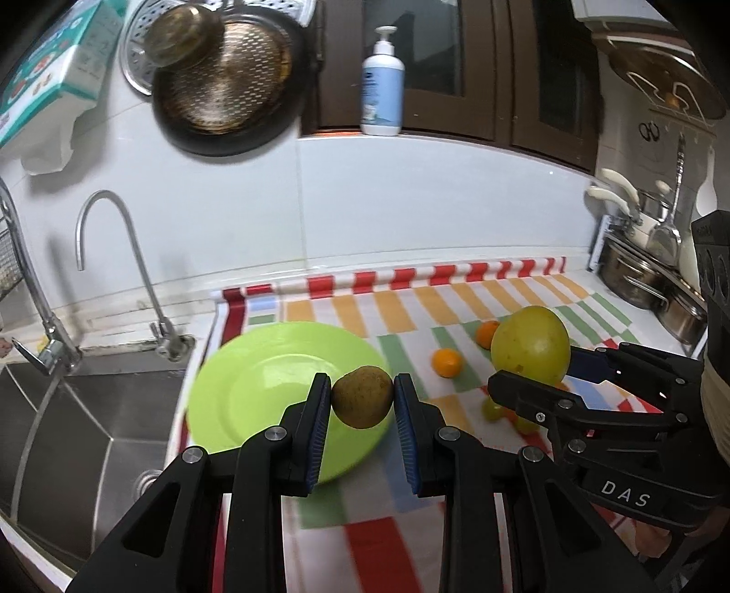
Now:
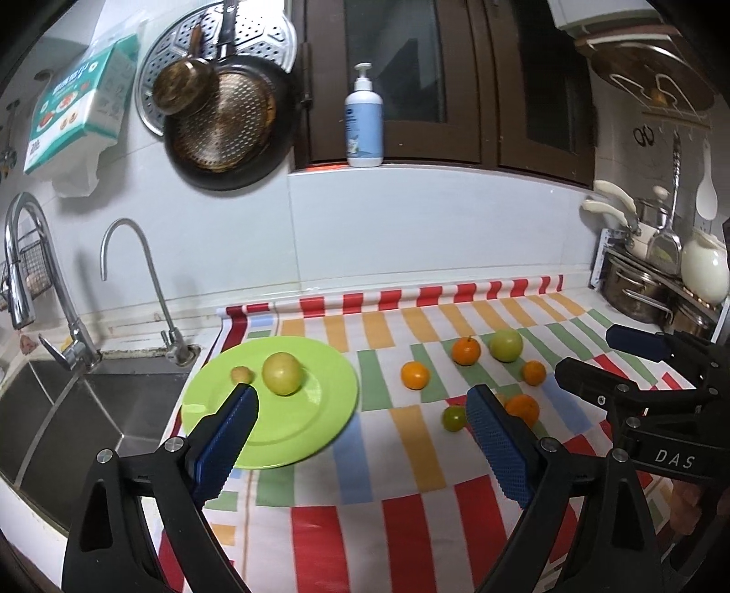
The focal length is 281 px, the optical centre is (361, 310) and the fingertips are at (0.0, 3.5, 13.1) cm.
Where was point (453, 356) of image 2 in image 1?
[477, 339]
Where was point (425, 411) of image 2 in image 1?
[463, 401]
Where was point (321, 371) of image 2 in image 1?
[343, 360]
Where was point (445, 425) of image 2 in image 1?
[486, 416]
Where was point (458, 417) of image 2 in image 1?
[498, 407]
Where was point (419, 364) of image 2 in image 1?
[450, 350]
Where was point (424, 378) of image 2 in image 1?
[457, 365]
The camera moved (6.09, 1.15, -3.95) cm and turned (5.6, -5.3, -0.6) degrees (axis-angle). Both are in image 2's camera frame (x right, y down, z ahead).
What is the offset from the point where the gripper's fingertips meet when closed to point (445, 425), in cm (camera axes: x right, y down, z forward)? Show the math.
Match in image 1: (486, 416)
Lens distortion: too large to triangulate
Depth ≈ 26.5 cm
Right of the camera ≈ 8.7 cm
Down from the camera ≈ 12.0 cm
From the fingertips = (right, down, depth) - fingertips = (8.7, 12.0, 26.5) - (0.0, 3.5, 13.1) = (8.7, 8.5, 13.4) cm
Would closing now pinch that exact spot? no
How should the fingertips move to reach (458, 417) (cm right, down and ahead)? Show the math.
Match in image 1: (498, 407)
Lens distortion: too large to triangulate
Depth ≈ 26.1 cm
Right of the camera ≈ 10.0 cm
Down from the camera ≈ 11.0 cm
From the fingertips = (right, down, depth) - fingertips = (10.0, 11.0, 26.1) - (0.0, 3.5, 13.1) = (10.0, 7.5, 13.0) cm
Would closing now pinch that exact spot? no
